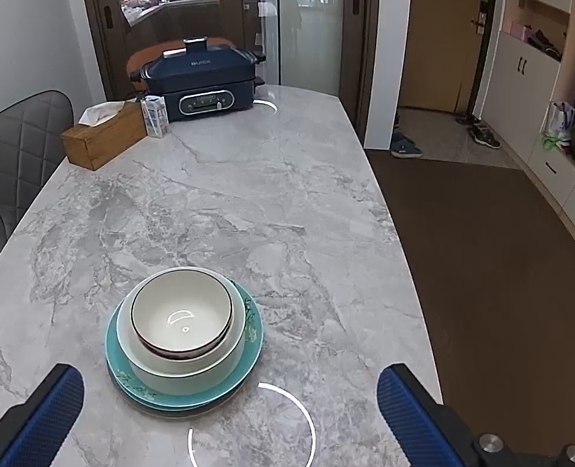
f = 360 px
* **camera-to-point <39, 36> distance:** 1199 mm.
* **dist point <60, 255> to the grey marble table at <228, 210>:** 336 mm.
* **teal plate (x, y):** <252, 333>
